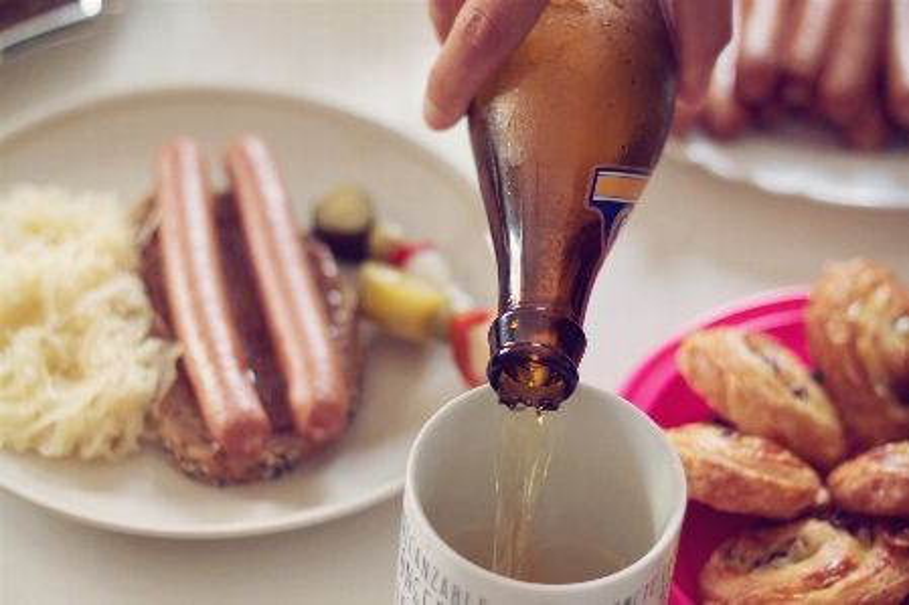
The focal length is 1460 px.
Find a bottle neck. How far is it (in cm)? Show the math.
Position in the image: (535, 357)
Edges: (527, 405), (543, 310)
Apparent span = √((543 − 527)² + (405 − 310)²) = 96 px
Actual span ≈ 2.9 cm
Depth = focal length × actual span / apparent span = 1460 × 2.9 / 96 = 44.1 cm
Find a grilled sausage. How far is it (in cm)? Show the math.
Position in the image: (205, 300)
Edges: (169, 142), (237, 454)
Apparent span = √((237 − 169)² + (454 − 142)²) = 319 px
Actual span ≈ 14.2 cm
Depth = focal length × actual span / apparent span = 1460 × 14.2 / 319 = 65.0 cm
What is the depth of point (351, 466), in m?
0.63
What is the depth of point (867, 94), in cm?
80.1
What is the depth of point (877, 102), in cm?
81.2
